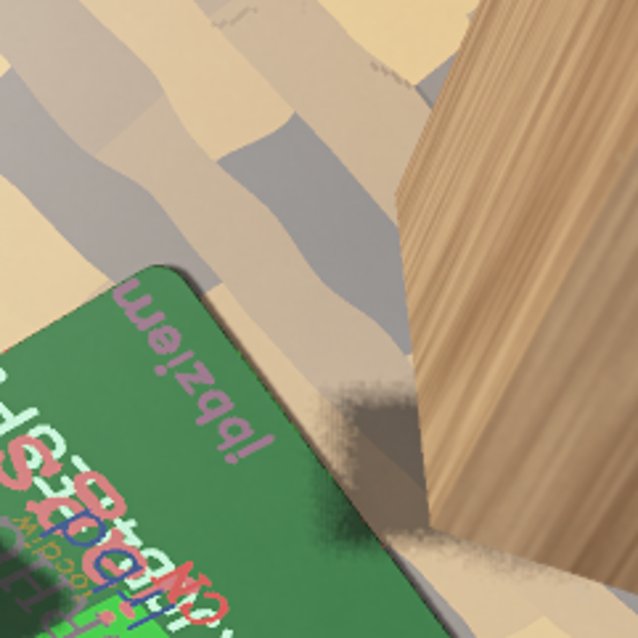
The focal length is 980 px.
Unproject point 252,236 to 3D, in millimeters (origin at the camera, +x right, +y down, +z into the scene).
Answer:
(-7, -9, 110)

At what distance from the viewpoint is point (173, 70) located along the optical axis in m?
0.10

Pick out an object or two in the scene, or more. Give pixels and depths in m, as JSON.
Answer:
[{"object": "card", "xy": [168, 567], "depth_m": 0.129}]

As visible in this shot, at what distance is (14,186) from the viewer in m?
0.11

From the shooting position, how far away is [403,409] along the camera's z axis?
11.9 cm

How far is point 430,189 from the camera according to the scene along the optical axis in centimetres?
8.9

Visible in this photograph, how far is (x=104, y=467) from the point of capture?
12.3 cm

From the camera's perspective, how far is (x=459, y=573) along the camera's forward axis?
0.424 ft

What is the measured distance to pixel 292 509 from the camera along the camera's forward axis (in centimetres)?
12.5

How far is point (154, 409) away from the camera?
119 mm

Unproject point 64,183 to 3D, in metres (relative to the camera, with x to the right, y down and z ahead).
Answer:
(-0.027, -0.014, 0.109)
